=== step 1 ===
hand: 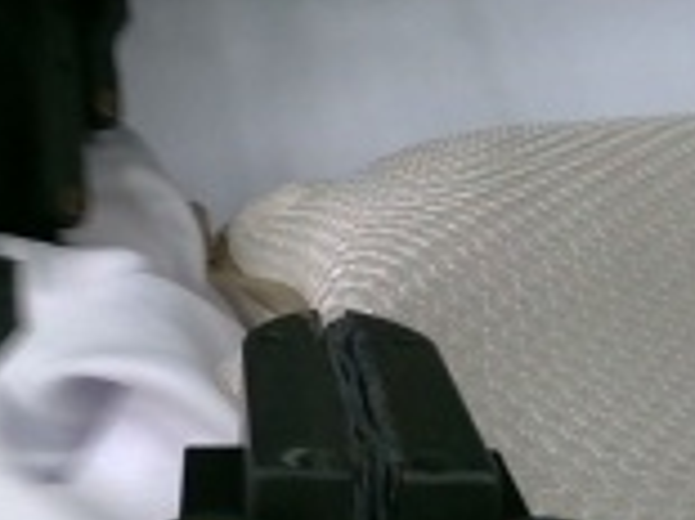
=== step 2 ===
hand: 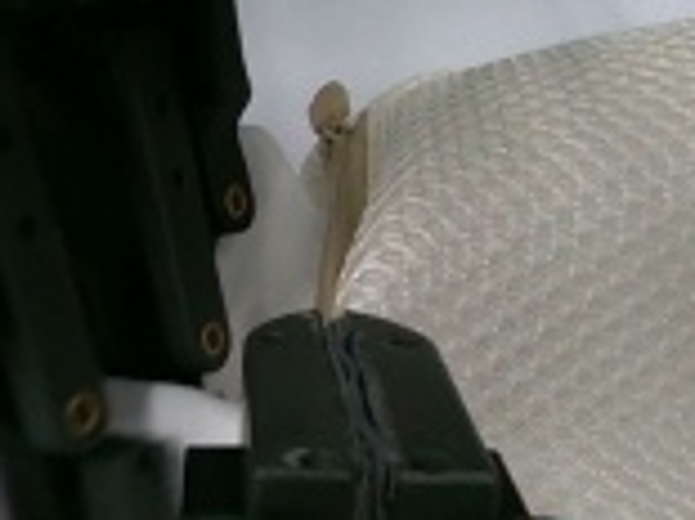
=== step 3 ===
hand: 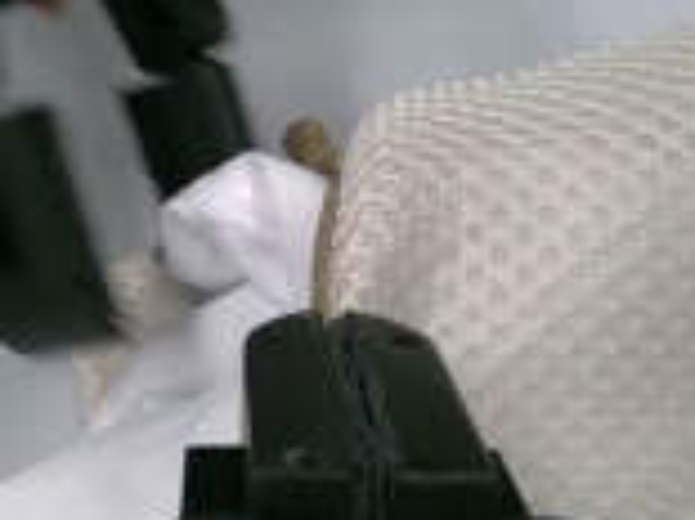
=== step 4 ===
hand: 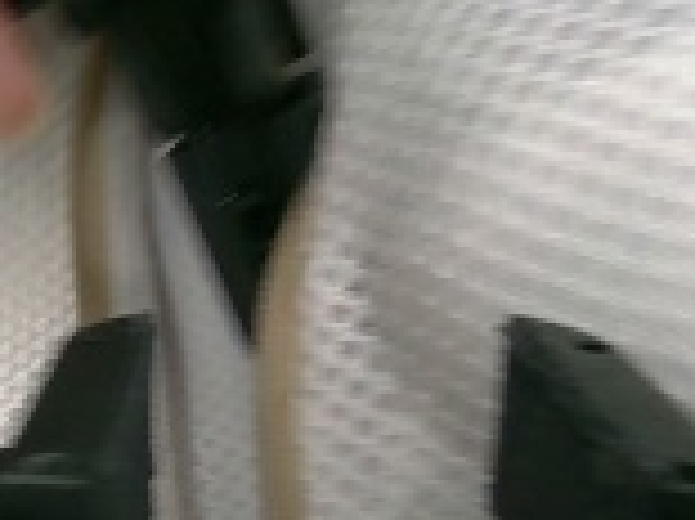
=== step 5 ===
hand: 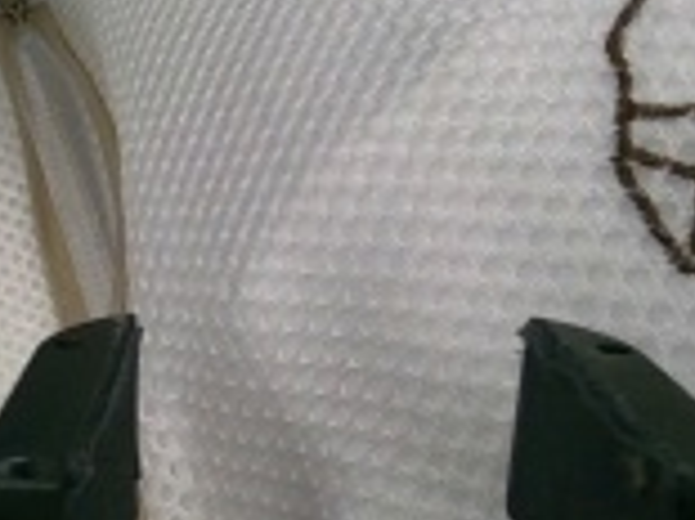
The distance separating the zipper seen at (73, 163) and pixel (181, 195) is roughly 49 mm.
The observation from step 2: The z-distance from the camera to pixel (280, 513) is 77 mm.
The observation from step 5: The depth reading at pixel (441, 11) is 172 mm.
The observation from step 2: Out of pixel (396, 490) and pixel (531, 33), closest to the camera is pixel (396, 490).
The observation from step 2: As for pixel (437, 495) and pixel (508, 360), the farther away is pixel (508, 360).
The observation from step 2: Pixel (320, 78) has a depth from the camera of 277 mm.
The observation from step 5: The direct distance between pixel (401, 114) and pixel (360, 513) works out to 66 mm.
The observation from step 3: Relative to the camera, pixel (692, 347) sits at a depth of 208 mm.
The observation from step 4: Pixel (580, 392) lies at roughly 83 mm from the camera.
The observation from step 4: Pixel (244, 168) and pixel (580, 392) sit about 76 mm from each other.
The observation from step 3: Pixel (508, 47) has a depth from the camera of 290 mm.
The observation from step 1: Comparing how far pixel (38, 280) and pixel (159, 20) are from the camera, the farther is pixel (159, 20).
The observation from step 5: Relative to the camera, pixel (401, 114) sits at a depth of 168 mm.
